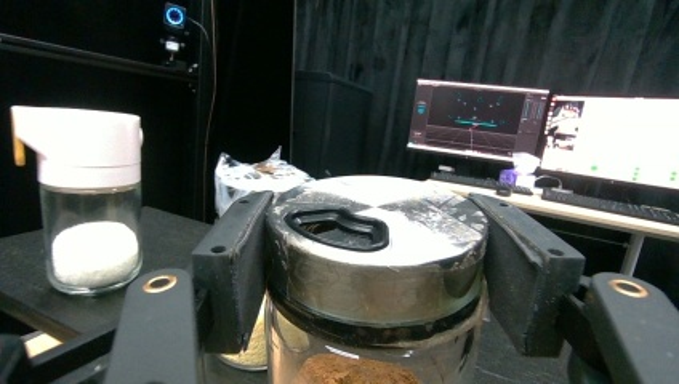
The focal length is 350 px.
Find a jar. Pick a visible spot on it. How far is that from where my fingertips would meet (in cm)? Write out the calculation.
Where the fingertips would meet: pixel (366, 212), depth ≈ 11.2 cm
Jar: pixel (375, 308), depth ≈ 6.8 cm
Ahead = object depth - fingertip depth = 6.8 - 11.2 = -4.4 cm
Right of the fingertips ≈ -0.2 cm
Down from the fingertips ≈ 1.6 cm
Distance = √(ahead² + right² + down²) = √((-4.4)² + (-0.2)² + 1.6²) = 4.7 cm
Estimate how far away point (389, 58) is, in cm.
207.8
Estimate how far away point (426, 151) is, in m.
1.773
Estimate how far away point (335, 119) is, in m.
1.637
